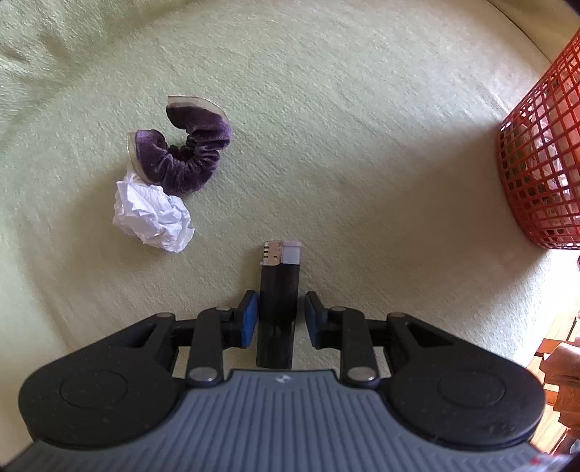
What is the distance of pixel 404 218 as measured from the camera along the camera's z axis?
0.168 m

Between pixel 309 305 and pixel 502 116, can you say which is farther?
pixel 502 116

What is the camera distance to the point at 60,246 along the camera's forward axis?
0.167 metres

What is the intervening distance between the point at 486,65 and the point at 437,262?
25.1cm

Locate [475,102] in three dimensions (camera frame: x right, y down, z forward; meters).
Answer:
(0.182, -0.127, 0.187)

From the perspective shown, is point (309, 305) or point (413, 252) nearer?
point (309, 305)

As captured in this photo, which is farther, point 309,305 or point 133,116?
point 133,116

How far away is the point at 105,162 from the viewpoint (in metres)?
0.175

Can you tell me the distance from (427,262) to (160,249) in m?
0.179

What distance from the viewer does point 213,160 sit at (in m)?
0.149

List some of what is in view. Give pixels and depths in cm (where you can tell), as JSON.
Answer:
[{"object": "crumpled white paper", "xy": [152, 218], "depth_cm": 13.1}, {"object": "black lighter", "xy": [280, 276], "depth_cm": 13.6}, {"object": "basket wall", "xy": [540, 163]}, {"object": "green bedspread", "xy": [326, 126], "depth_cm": 17.8}, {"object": "purple velvet scrunchie", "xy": [185, 152], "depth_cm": 14.8}]

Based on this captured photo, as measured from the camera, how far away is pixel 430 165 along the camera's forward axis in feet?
0.573

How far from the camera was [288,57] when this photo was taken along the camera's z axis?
188 millimetres

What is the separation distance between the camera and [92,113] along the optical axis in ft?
0.592

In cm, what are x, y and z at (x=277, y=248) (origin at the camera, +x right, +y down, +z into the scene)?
(-0.4, 0.6, 14.1)

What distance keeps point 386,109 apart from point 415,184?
6.3 cm

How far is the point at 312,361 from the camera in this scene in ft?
0.505

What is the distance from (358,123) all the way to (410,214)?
0.074 meters
